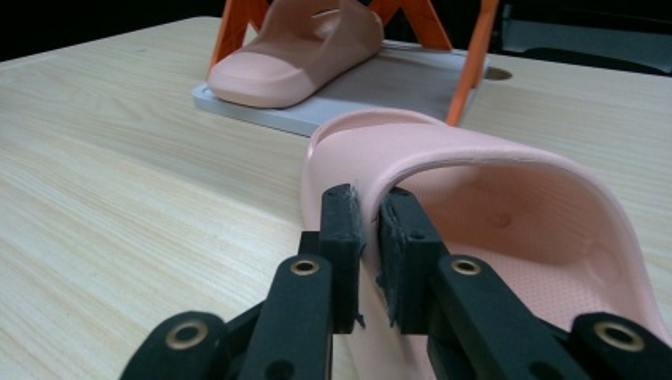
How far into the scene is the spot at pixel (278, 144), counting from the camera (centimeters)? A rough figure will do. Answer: 27 centimeters, roughly.
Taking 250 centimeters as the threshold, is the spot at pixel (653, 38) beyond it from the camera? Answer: No.
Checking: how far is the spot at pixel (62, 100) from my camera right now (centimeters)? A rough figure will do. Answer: Looks like 34 centimeters.
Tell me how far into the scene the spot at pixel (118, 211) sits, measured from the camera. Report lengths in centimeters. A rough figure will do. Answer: Roughly 20 centimeters.
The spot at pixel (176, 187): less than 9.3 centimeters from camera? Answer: No.
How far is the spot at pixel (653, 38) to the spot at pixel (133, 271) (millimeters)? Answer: The distance is about 1866 millimeters.
